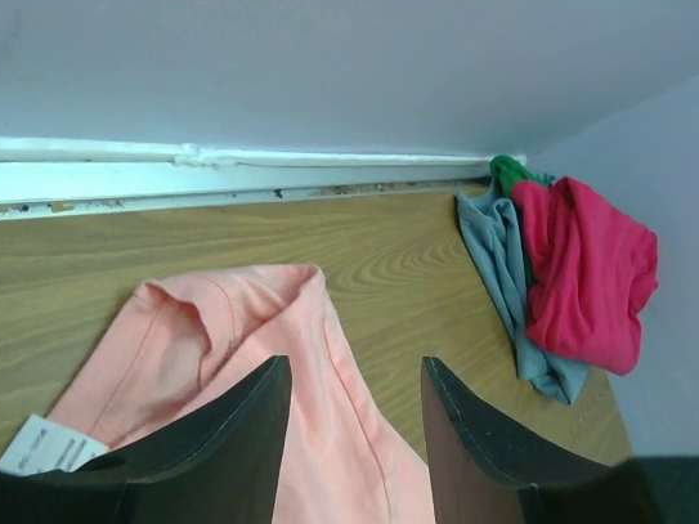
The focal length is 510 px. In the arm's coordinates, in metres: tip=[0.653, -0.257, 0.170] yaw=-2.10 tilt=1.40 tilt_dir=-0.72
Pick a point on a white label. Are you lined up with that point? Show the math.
White label: at (48, 446)
Going straight down, the gripper lands at: (156, 429)
Error right in the picture ≈ -0.043 m
Error up in the picture ≈ -0.014 m
Picture right, in the arm's axes = (cos(yaw), sin(yaw)) = (cos(-2.10), sin(-2.10)) = (-0.505, -0.863)
Picture up, in the arm's axes = (-sin(yaw), cos(yaw)) = (0.863, -0.505)
Move = error right * picture right + error up * picture up = -0.043 * (-0.505, -0.863) + (-0.014) * (0.863, -0.505) = (0.010, 0.044) m
New position = tip + move = (0.653, -0.257) + (0.010, 0.044) = (0.663, -0.213) m
Distance to move = sqrt(0.010^2 + 0.044^2) = 0.045 m
Lined up (within 0.02 m)? 0.045 >= 0.02, so no
